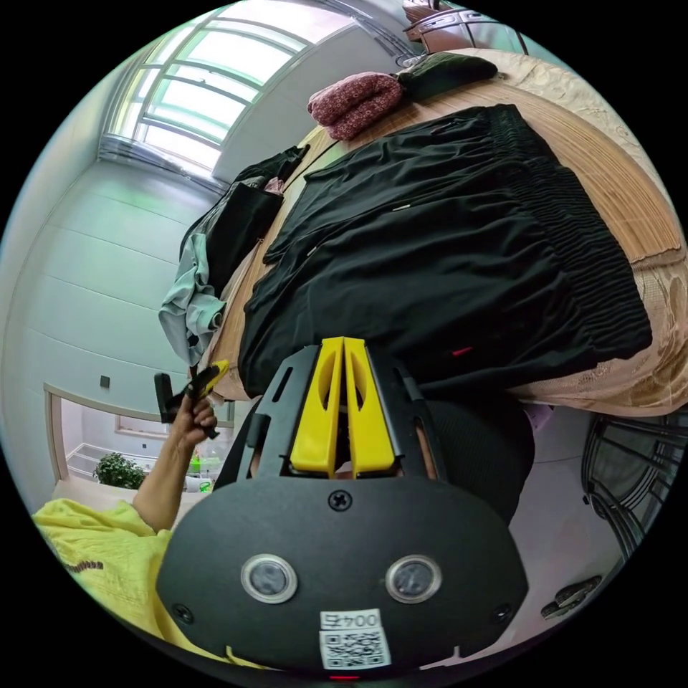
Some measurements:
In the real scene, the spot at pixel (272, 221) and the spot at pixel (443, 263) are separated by 960 millimeters, point to point.
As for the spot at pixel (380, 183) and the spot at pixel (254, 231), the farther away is the spot at pixel (254, 231).
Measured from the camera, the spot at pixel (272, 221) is 847 millimeters away.
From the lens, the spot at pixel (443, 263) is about 192 millimeters away.
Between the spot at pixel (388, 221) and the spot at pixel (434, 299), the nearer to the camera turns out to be the spot at pixel (434, 299).
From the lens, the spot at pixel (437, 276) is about 196 millimeters away.
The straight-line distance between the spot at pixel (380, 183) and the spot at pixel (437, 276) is 276 millimeters.
